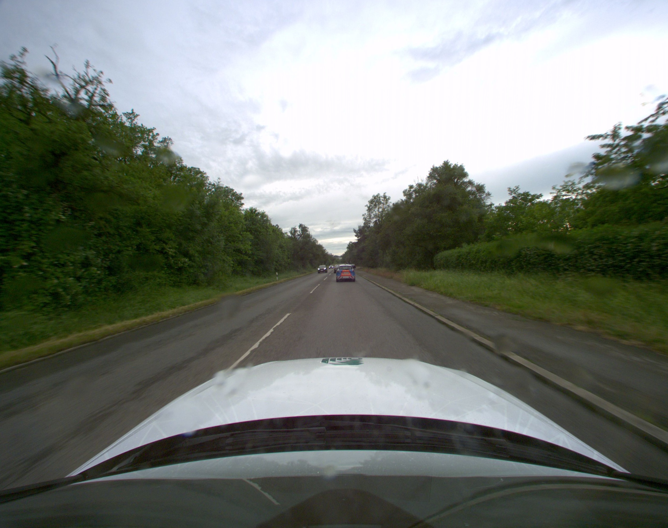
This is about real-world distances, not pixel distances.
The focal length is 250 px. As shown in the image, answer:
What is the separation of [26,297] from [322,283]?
15220 millimetres

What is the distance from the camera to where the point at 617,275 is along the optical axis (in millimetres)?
7497

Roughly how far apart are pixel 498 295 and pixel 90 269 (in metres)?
15.1

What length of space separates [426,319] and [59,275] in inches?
465

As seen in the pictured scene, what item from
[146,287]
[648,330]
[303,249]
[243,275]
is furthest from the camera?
[303,249]

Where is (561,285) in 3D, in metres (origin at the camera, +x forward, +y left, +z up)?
(7.91, -7.05, -0.71)

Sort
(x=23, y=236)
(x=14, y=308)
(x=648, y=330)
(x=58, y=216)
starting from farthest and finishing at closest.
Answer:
(x=58, y=216) > (x=23, y=236) > (x=14, y=308) > (x=648, y=330)

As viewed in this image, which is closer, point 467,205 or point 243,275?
point 467,205

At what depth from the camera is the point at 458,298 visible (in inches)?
371

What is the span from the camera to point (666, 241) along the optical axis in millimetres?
6319

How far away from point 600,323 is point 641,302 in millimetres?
2191

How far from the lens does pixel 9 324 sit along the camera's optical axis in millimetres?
6259

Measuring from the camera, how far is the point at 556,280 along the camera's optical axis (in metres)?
8.90

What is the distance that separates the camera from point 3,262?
277 inches

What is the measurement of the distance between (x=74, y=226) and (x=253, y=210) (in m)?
25.3

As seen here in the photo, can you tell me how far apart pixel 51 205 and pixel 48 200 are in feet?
0.52

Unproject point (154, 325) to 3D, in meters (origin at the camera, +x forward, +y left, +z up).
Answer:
(7.88, 5.81, -1.95)

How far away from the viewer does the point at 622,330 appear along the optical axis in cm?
438

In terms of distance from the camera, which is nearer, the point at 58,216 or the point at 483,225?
the point at 58,216

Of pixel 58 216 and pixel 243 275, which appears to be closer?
pixel 58 216

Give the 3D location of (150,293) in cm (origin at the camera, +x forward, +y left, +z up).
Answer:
(1207, 909, -147)

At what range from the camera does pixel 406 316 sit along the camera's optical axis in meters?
7.15

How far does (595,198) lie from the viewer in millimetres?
10576
